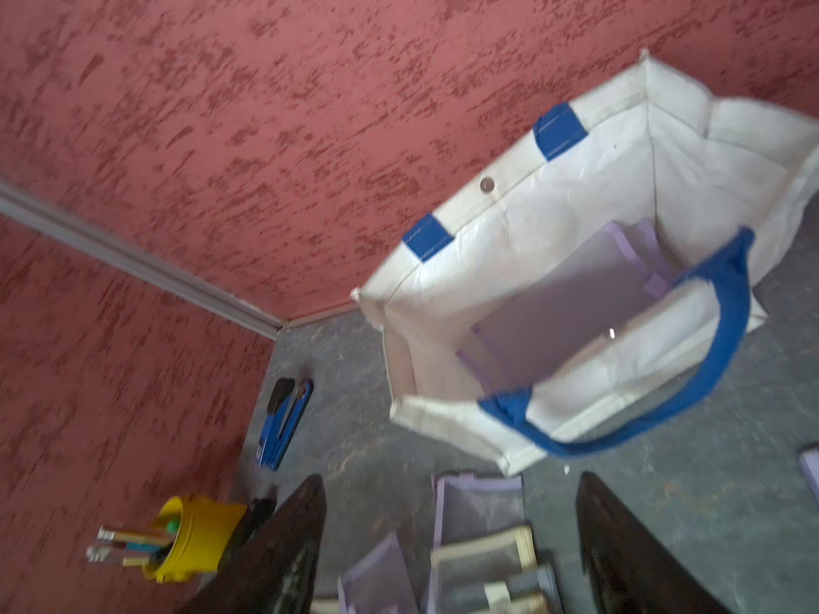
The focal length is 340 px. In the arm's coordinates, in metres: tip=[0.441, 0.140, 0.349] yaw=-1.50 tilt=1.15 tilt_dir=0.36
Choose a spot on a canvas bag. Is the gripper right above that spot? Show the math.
Canvas bag: pixel (718, 167)
Where the gripper would land: (635, 539)
Offset right in the image ≈ 0.140 m
Offset up in the image ≈ 0.207 m
Image right, in the arm's axes = (cos(yaw), sin(yaw)) = (cos(-1.50), sin(-1.50)) = (0.071, -0.997)
Image up, in the arm's axes = (-sin(yaw), cos(yaw)) = (0.997, 0.071)
Move = offset right × image right + offset up × image up = 0.140 × (0.071, -0.997) + 0.207 × (0.997, 0.071) = (0.216, -0.125) m
Target = tip + move = (0.441, 0.140) + (0.216, -0.125) = (0.657, 0.015) m
Distance to move = √(0.216² + (-0.125)²) = 0.250 m
Lined up (within 0.02 m)? 0.250 ≥ 0.02, so no
